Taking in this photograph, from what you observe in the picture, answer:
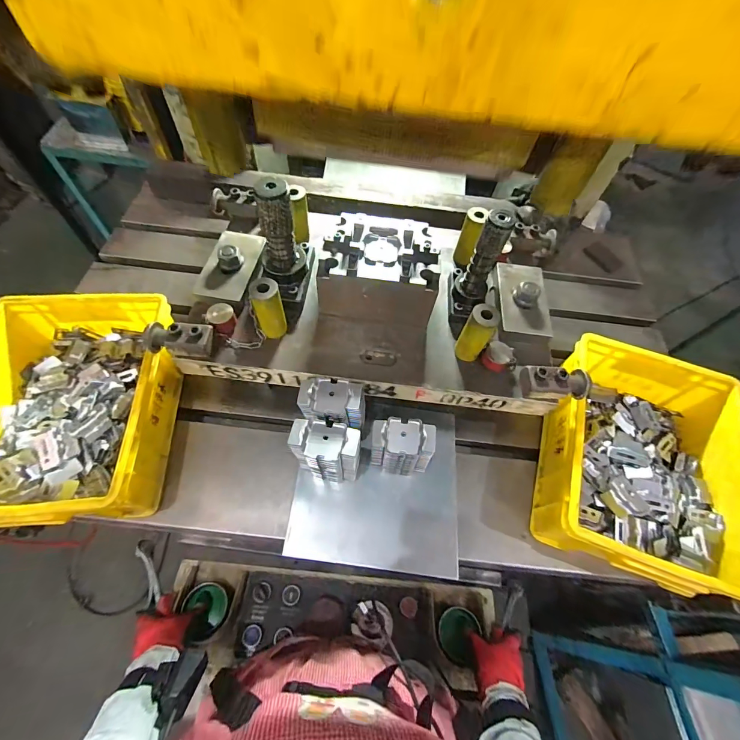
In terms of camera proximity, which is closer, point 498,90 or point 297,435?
point 498,90

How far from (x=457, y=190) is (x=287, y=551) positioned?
1125 mm

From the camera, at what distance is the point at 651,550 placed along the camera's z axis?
0.498 meters

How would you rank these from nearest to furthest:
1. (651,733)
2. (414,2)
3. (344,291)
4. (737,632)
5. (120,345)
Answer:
(414,2), (344,291), (120,345), (651,733), (737,632)

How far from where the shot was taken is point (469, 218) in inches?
24.19

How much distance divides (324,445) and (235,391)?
0.258 metres

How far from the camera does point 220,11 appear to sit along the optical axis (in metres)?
0.115

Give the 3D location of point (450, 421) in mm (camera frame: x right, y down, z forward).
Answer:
(147, 95, 660)

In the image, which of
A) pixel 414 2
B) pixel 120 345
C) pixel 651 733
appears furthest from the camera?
pixel 651 733

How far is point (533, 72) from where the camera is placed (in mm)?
119

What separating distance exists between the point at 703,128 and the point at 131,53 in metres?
0.205

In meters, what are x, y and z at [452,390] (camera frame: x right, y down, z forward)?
(0.125, 0.031, 0.548)

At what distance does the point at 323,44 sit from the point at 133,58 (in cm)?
6.9

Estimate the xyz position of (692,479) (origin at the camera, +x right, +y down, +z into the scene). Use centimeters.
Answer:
(52.1, 17.6, 58.3)

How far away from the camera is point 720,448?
57.9 centimetres

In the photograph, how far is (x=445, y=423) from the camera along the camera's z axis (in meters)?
0.661

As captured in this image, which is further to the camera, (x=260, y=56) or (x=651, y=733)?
(x=651, y=733)

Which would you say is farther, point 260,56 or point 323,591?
point 323,591

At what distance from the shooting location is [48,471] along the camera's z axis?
48.0cm

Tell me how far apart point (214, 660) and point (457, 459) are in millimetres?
508

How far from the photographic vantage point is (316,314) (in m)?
0.601

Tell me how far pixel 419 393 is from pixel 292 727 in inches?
15.91

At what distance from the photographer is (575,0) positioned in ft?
0.341
